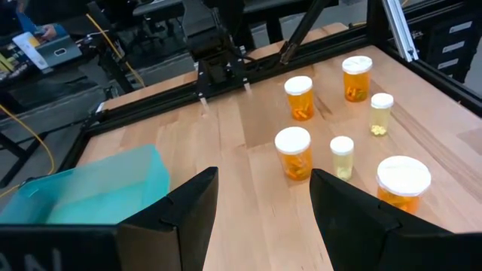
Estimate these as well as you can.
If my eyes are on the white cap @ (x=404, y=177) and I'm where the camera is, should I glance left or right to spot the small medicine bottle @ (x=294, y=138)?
left
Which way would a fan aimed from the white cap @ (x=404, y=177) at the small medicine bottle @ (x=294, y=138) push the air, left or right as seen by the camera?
left
